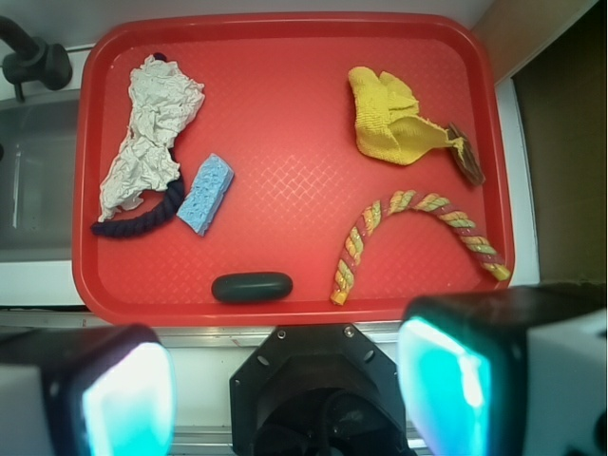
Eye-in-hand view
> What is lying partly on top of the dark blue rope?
A crumpled white paper or cloth.
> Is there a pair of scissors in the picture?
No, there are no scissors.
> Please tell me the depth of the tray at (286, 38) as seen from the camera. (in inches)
12.5 inches
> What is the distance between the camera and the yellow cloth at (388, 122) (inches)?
10.5 inches
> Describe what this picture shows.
A robot's gripper with glowing blue-green pads is above a red tray beside a sink, and the tray holds a crumpled white sheet, a dark rope, a blue sponge, a dark rounded object, a twisted multicoloured rope and a yellow cloth touching a brown object.
